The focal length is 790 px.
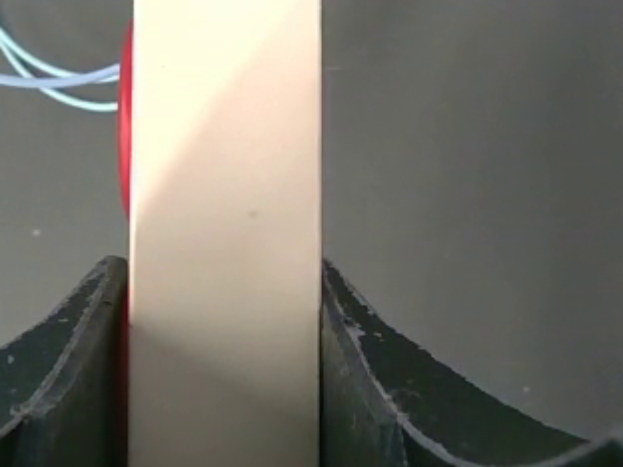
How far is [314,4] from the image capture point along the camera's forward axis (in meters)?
0.117

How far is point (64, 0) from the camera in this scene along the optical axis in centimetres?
30.0

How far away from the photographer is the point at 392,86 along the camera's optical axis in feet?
0.807

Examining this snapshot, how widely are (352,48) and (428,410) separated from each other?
18.4cm

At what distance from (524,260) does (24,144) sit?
0.192 meters

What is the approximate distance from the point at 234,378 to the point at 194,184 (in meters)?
0.029

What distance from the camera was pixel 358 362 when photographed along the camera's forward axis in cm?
10.0

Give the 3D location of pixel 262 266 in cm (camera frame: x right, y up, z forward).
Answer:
(-0.7, -0.5, 11.7)

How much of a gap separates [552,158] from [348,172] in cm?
6.0

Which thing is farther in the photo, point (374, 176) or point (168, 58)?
point (374, 176)

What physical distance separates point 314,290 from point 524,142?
13.2 cm

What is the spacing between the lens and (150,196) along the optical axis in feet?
0.377

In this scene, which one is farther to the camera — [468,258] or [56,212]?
[56,212]

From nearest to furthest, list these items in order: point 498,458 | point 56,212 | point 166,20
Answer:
point 498,458
point 166,20
point 56,212

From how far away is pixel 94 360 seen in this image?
0.329 feet

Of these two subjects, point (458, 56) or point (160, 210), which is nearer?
point (160, 210)

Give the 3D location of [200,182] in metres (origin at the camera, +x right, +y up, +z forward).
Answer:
(-0.017, 0.008, 0.115)

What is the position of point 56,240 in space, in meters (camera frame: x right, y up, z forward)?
(-0.096, -0.003, 0.288)

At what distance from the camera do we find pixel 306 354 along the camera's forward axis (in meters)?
0.118

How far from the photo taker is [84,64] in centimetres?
29.2

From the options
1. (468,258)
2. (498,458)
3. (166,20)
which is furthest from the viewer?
(468,258)

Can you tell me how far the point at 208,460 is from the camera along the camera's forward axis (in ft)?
0.385

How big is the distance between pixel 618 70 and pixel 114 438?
17.4cm
